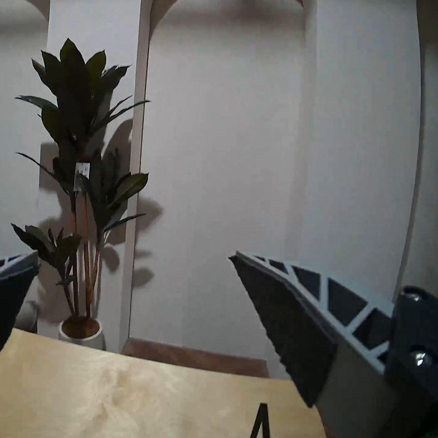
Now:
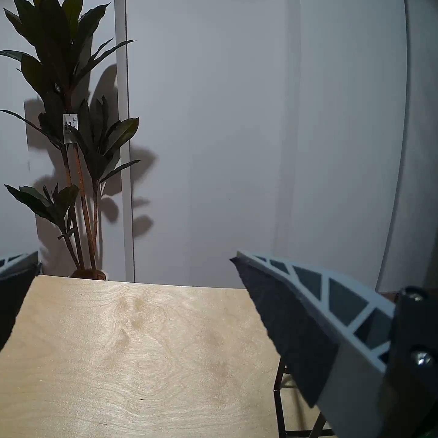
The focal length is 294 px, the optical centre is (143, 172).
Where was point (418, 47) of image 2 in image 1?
[432, 120]
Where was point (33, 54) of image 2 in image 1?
[54, 103]
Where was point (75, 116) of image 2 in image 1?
[87, 165]
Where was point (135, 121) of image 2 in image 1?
[145, 176]
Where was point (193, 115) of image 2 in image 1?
[203, 173]
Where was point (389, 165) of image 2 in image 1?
[395, 240]
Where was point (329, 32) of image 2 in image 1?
[342, 105]
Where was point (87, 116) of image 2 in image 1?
[99, 165]
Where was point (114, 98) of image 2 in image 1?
[127, 151]
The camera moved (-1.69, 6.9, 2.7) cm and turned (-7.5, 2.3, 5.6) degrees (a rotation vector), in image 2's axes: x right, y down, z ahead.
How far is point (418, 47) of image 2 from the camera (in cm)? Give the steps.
Match in image 1: (432, 120)
Lens distortion: too large to triangulate
Estimated depth ≈ 121.2 cm
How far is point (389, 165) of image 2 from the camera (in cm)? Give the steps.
Match in image 1: (395, 240)
Lens distortion: too large to triangulate
Estimated depth ≈ 119.8 cm
